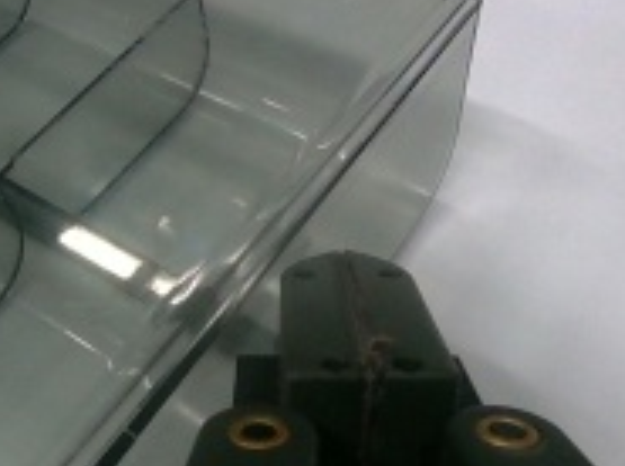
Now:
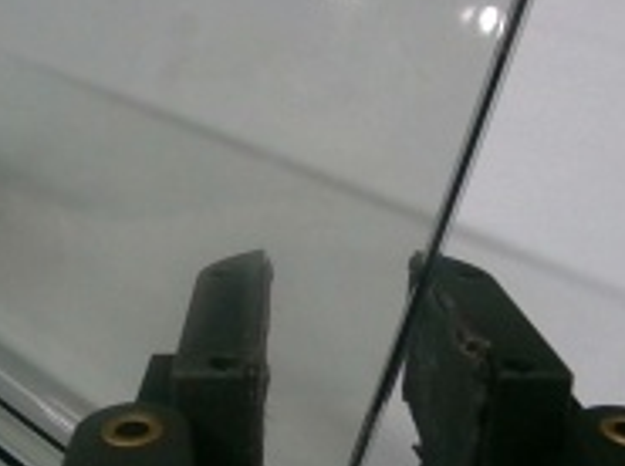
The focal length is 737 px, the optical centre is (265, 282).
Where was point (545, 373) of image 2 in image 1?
on the gripper
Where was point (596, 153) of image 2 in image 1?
out of view
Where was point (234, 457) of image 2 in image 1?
on the gripper
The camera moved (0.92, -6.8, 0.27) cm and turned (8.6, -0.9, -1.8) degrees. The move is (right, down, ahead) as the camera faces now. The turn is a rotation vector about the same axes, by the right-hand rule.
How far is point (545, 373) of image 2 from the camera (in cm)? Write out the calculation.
Match in image 1: it moves with the camera, so can't triangulate
Estimated depth ≈ 7.2 cm
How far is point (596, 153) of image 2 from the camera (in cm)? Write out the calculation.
Match in image 1: out of view, so can't triangulate
Estimated depth ≈ 24.6 cm
